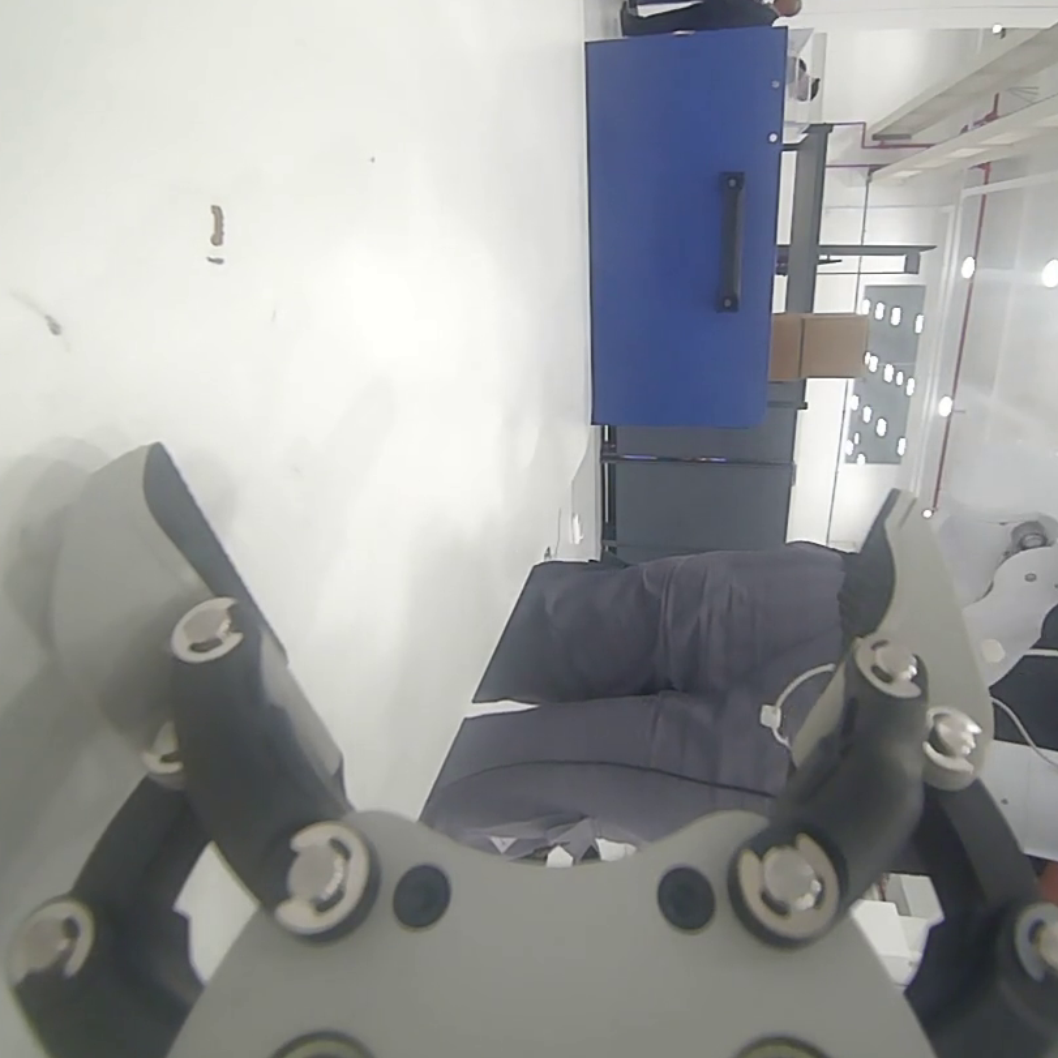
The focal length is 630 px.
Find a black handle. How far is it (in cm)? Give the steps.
Location: (733, 180)
Edges: (728, 311), (734, 171)
Span in the image = sqrt((734 - 728)^2 + (311 - 171)^2) = 140 px
True span: about 13.6 cm
Depth = focal length * true span / span in the image = 630 * 13.6 / 140 = 61.2 cm
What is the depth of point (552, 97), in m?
0.436
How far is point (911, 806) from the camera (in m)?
0.070
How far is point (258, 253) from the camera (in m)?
0.138
